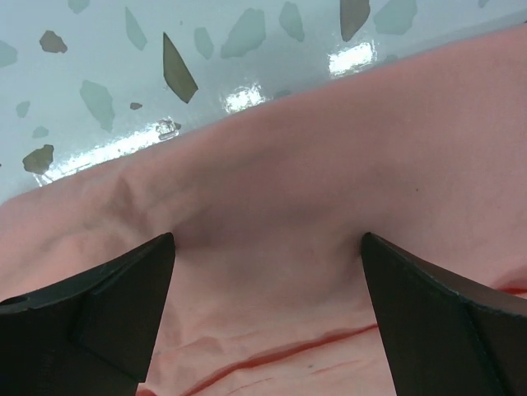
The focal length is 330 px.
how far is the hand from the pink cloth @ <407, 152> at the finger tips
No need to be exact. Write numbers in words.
three inches
